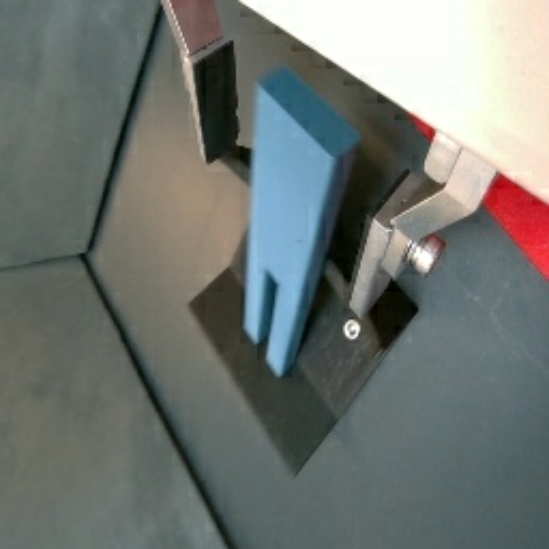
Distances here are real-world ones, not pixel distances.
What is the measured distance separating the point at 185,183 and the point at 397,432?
0.739 feet

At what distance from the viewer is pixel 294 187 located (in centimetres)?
13.2

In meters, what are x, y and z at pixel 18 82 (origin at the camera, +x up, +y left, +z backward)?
(0.137, 0.237, -0.315)

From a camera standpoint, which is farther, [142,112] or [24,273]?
[24,273]

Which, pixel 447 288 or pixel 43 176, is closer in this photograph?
pixel 447 288

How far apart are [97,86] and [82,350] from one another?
0.672 feet

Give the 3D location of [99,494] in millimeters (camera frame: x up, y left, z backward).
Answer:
(-154, 157, -308)

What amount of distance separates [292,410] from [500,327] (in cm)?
12.8

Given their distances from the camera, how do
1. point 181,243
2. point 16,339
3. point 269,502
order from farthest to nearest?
1. point 16,339
2. point 181,243
3. point 269,502

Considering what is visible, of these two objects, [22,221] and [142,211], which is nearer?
[142,211]

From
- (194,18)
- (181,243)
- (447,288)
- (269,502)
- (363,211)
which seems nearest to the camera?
(194,18)

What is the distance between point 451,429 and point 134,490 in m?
0.27

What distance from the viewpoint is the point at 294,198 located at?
0.443 feet

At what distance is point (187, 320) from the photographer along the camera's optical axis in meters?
0.31

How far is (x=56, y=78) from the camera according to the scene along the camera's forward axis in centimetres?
31.4

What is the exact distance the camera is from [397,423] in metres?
0.21

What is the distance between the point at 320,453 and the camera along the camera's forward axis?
242 mm

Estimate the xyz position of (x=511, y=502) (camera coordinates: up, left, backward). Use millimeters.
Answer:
(-92, -131, -179)

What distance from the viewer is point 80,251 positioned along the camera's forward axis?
394 millimetres

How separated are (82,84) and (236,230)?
194 mm

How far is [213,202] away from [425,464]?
0.21 m

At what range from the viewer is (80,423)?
332 mm

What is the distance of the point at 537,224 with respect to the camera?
0.12m
